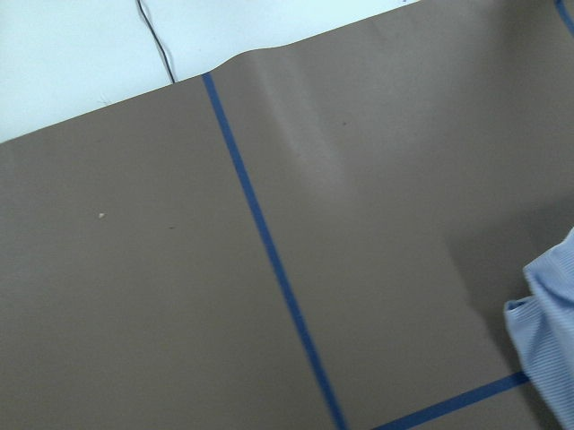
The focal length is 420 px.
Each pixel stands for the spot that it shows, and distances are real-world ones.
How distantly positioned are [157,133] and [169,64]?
0.12 metres

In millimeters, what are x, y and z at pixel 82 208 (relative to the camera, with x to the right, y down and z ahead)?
(-222, -10, 452)

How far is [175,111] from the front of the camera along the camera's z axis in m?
0.47

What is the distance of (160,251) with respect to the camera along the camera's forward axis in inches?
16.89

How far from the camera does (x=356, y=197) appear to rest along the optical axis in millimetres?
420

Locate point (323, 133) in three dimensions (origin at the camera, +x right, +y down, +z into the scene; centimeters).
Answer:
(3.8, -9.0, 44.4)

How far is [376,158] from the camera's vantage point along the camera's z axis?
0.43 m

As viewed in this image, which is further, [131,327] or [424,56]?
[424,56]

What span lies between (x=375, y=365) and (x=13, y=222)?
0.41 m

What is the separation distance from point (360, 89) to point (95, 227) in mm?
321

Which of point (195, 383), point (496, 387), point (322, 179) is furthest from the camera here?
point (322, 179)

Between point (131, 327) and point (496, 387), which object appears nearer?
point (496, 387)

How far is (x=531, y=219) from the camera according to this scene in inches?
15.56

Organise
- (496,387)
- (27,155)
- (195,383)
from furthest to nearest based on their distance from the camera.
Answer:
(27,155)
(195,383)
(496,387)

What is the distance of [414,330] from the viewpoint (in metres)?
0.38

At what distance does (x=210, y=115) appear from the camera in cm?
46.4

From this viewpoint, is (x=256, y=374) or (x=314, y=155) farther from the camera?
(x=314, y=155)

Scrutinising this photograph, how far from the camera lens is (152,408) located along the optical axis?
0.39 m

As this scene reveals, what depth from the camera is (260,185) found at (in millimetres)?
435

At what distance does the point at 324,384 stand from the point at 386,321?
81mm

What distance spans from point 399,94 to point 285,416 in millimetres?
341

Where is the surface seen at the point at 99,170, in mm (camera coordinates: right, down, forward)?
(-208, -52, 461)

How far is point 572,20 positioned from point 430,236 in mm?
294
